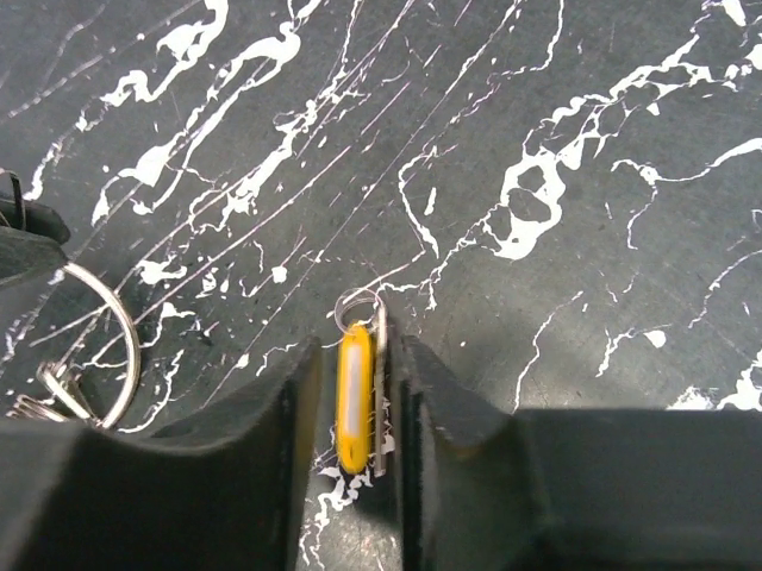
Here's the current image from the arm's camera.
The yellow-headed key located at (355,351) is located 0.3 cm from the end effector's fingertips.
